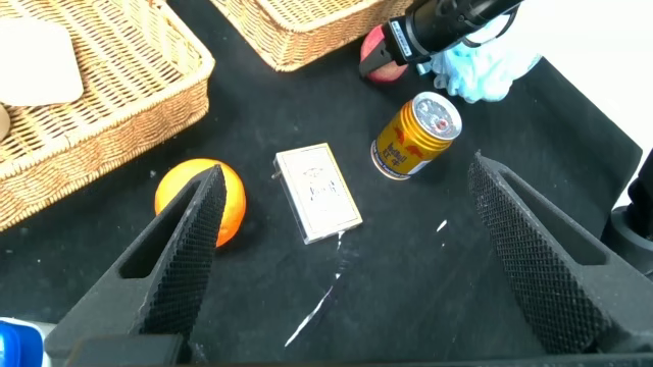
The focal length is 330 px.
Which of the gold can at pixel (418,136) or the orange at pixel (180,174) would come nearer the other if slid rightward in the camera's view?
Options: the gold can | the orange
the orange

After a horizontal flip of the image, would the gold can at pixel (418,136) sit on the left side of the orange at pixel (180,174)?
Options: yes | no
yes

